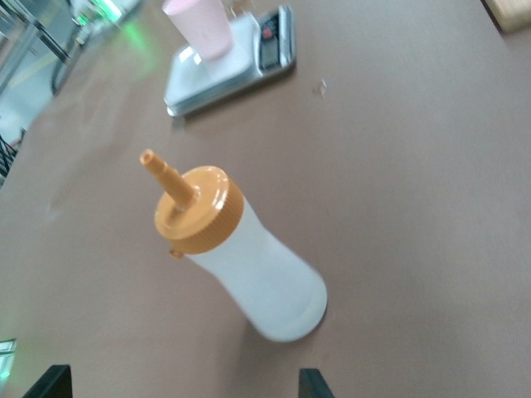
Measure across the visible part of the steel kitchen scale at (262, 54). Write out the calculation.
Actual span ≈ 19.9 cm
Edges: (167, 85), (294, 32)
Span in pixels = √((294 - 167)² + (85 - 32)²) = 138 px
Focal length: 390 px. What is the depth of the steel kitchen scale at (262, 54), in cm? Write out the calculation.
Depth = focal length · actual span / span in pixels = 390 · 19.9 / 138 = 56.2 cm
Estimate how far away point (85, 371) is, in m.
0.42
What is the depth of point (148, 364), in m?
0.38
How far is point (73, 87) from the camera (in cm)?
93.9
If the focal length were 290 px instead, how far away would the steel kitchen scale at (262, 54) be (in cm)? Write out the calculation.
Depth = focal length · actual span / span in pixels = 290 · 19.9 / 138 = 41.8 cm
